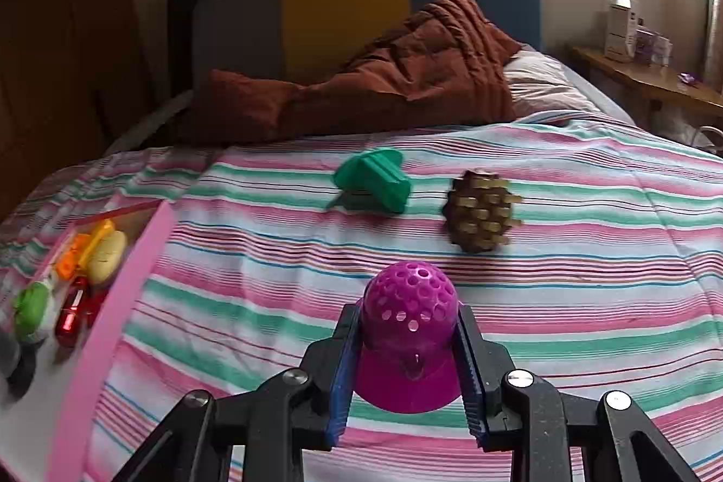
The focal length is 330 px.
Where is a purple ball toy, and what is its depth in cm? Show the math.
Location: (406, 372)
Edge pixels: (363, 337), (451, 337)
Span in pixels = 451 - 363 = 88 px
Real span ≈ 2.8 cm
Distance = focal length · real span / span in pixels = 330 · 2.8 / 88 = 10.5 cm
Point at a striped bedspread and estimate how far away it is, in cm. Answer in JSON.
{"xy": [611, 291], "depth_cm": 21.3}
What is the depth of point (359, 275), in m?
0.238
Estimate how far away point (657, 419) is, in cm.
12.9
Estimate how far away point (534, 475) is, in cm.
4.5
